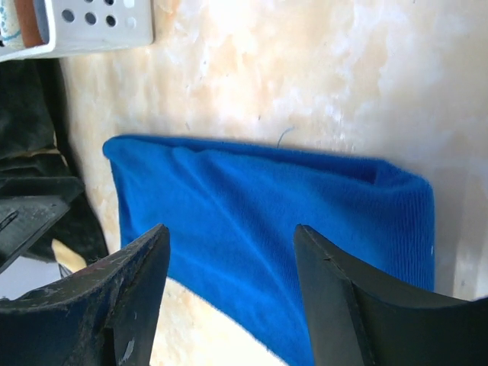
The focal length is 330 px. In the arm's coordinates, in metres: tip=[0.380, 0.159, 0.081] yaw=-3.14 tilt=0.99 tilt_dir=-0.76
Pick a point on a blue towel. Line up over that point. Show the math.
Blue towel: at (229, 192)
Where the gripper would land: (308, 205)
Offset right in the picture: about -0.066 m
Offset up in the picture: about -0.006 m (as if seen from straight overhead; perspective puts the point's pixel above the landing spot)
Picture right, in the arm's axes = (cos(yaw), sin(yaw)) = (cos(-3.14), sin(-3.14)) = (-1.000, -0.002)
Picture up, in the arm's axes = (-sin(yaw), cos(yaw)) = (0.002, -1.000)
Move = offset right * picture right + offset up * picture up = -0.066 * (-1.000, -0.002) + (-0.006) * (0.002, -1.000) = (0.066, 0.006) m
Target = tip + move = (0.380, 0.159) + (0.066, 0.006) = (0.446, 0.165) m
Length of the move = sqrt(0.066^2 + 0.006^2) = 0.066 m
Lined up before moving (within 0.02 m)? 0.066 >= 0.02, so no
